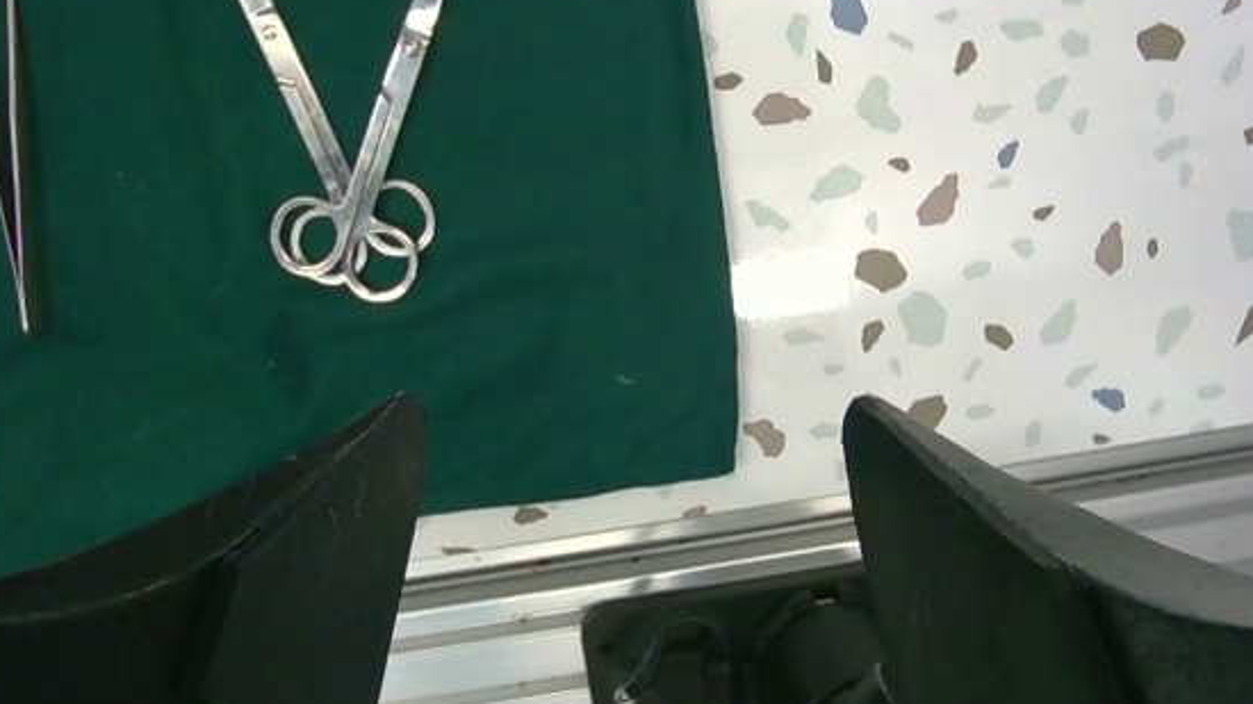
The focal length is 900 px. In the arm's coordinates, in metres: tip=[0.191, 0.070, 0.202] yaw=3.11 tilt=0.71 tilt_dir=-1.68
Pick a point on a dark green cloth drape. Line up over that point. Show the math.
Dark green cloth drape: at (561, 338)
Spot straight below the gripper: (609, 274)
Offset right in the picture ≈ -0.018 m
Offset up in the picture ≈ -0.025 m
Picture right, in the arm's axes = (cos(yaw), sin(yaw)) = (cos(3.11), sin(3.11)) = (-1.000, 0.032)
Picture up, in the arm's axes = (-sin(yaw), cos(yaw)) = (-0.032, -1.000)
Move = offset right * picture right + offset up * picture up = -0.018 * (-1.000, 0.032) + (-0.025) * (-0.032, -1.000) = (0.019, 0.024) m
New position = tip + move = (0.191, 0.070) + (0.019, 0.024) = (0.210, 0.094) m
Length of the move = sqrt(0.019^2 + 0.024^2) = 0.031 m
Lined up already (within 0.02 m)? 0.031 >= 0.02, so no
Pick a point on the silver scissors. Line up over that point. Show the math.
Silver scissors: at (347, 208)
Spot straight below the gripper: (609, 274)
Offset right in the picture ≈ -0.094 m
Offset up in the picture ≈ 0.026 m
Picture right, in the arm's axes = (cos(yaw), sin(yaw)) = (cos(3.11), sin(3.11)) = (-1.000, 0.032)
Picture up, in the arm's axes = (-sin(yaw), cos(yaw)) = (-0.032, -1.000)
Move = offset right * picture right + offset up * picture up = -0.094 * (-1.000, 0.032) + 0.026 * (-0.032, -1.000) = (0.093, -0.029) m
New position = tip + move = (0.191, 0.070) + (0.093, -0.029) = (0.284, 0.041) m
Length of the move = sqrt(0.093^2 + (-0.029)^2) = 0.097 m
Lined up already (within 0.02 m)? 0.097 >= 0.02, so no
